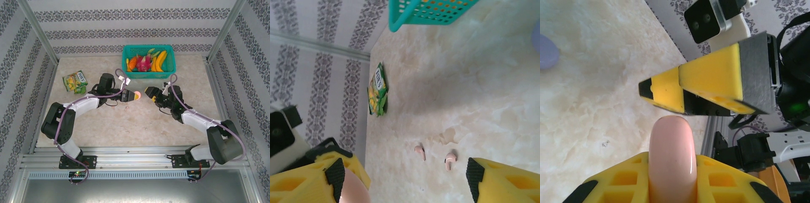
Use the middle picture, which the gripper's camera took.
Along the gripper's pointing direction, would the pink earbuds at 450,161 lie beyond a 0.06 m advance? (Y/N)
Y
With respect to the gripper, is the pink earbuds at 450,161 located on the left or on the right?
Relative to the end effector, the pink earbuds at 450,161 falls on the right.
